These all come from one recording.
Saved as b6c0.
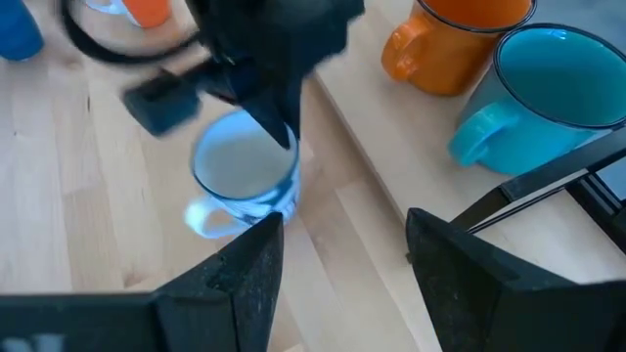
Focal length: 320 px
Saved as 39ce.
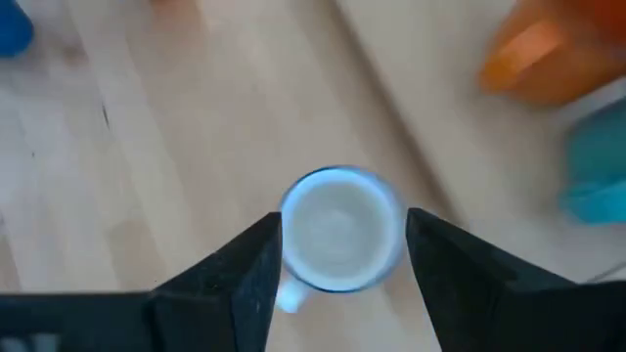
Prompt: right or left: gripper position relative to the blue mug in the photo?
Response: left

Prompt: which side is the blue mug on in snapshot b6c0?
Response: right

